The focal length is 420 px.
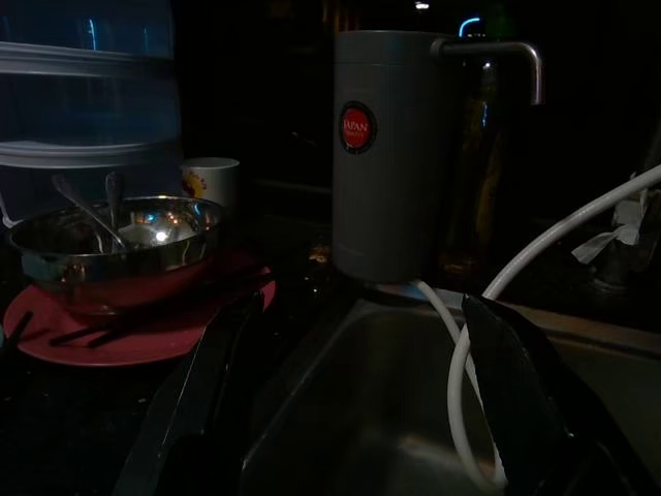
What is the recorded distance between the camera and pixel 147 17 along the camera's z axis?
521 mm

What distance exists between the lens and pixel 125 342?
0.32 m

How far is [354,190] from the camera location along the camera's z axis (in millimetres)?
407

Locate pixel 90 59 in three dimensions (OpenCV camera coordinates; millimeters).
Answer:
(-251, -187, 432)

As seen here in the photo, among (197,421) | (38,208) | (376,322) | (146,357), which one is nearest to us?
(197,421)

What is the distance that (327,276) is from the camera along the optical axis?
448 mm

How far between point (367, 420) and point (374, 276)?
0.16 meters

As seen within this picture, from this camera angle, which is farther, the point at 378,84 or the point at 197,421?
the point at 378,84

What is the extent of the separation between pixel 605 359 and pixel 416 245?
0.20 metres

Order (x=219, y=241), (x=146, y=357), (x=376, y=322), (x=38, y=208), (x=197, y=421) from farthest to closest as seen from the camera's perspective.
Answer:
(x=38, y=208)
(x=376, y=322)
(x=219, y=241)
(x=146, y=357)
(x=197, y=421)

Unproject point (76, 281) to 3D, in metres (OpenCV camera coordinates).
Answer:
(-0.183, 0.030, 0.298)

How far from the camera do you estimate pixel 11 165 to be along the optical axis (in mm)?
461

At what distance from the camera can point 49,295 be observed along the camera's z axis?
1.042 feet

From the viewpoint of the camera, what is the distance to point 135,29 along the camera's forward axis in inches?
20.79

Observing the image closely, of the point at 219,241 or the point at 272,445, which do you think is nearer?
the point at 272,445

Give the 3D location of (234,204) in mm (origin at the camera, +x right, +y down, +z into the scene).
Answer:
(-137, -51, 590)

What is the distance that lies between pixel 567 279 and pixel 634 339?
88 millimetres

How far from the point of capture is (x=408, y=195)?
1.308ft

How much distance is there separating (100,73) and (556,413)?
0.51 meters

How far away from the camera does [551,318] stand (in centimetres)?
40.1

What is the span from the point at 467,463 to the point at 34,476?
0.906ft

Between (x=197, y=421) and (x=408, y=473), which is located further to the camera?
(x=408, y=473)

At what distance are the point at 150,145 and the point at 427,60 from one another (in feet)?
1.13
